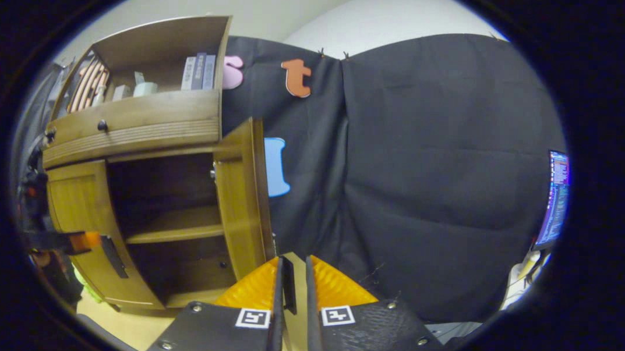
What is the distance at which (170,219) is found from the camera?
0.418 metres

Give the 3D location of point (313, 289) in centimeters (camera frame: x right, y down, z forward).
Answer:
(0.3, 7.1, 8.7)

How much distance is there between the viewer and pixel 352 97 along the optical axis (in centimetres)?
91.6

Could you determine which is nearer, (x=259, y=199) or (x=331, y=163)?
(x=259, y=199)

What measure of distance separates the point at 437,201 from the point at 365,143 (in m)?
0.438

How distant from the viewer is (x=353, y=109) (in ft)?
2.996

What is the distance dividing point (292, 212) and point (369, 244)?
396mm

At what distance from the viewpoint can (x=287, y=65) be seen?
2.946ft

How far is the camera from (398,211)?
72.0cm

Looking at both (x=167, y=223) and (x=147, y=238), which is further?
(x=167, y=223)

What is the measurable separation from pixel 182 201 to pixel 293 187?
0.452 m

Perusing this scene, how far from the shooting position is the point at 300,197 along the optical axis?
2.603 ft

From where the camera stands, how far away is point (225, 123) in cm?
70.3

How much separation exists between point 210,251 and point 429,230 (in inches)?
34.39

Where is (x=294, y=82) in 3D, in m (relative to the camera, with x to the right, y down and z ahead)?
(-0.083, -0.565, 0.899)

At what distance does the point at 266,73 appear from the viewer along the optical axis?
2.708 feet
